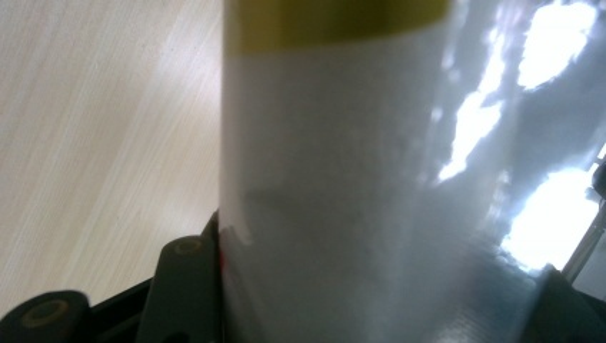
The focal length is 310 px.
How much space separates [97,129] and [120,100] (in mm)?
26

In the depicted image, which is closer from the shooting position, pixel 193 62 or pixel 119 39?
pixel 119 39

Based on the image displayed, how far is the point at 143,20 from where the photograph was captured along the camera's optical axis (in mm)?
209

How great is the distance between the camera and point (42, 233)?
0.704 feet

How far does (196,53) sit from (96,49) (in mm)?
88

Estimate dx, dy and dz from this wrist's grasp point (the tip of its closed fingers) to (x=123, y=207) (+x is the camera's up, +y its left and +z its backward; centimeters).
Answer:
(-2.6, 16.6, -16.0)

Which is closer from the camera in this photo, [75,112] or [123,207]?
[75,112]

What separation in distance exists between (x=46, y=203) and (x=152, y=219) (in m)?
0.094

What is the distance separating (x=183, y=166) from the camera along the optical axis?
29.0cm

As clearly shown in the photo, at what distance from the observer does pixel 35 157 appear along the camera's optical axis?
18.3 cm

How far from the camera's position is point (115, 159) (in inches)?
9.72

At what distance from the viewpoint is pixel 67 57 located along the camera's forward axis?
0.172 metres

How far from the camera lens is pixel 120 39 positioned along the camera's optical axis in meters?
0.199

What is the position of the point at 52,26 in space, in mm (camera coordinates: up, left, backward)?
(74, 128, -158)

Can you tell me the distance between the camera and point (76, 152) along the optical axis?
0.209 meters

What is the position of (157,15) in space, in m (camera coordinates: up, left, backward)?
(0.111, 0.102, -0.219)

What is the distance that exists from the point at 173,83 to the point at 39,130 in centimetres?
10.5

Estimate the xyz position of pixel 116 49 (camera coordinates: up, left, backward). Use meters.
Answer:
(0.079, 0.120, -0.199)

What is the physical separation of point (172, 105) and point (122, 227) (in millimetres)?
120

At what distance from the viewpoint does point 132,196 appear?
0.273m

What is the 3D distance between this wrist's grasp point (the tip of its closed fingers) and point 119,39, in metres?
0.178
